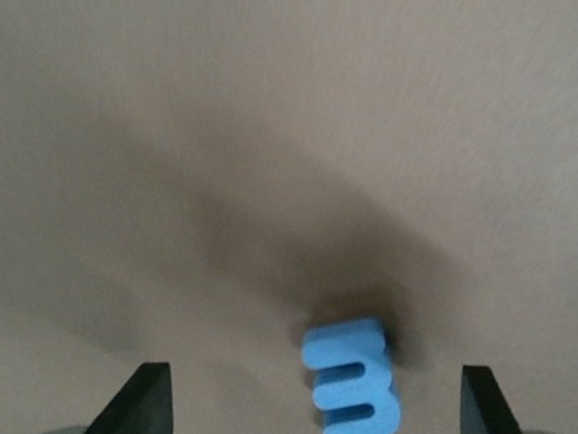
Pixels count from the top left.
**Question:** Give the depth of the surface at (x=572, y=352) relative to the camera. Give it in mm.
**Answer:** 170 mm

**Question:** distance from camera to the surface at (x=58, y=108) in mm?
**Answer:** 162 mm

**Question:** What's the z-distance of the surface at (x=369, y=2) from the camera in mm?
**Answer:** 146 mm

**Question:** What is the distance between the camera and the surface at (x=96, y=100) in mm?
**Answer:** 160 mm

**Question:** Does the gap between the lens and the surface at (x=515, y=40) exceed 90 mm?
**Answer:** yes

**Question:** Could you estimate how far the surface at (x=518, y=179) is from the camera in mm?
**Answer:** 156 mm

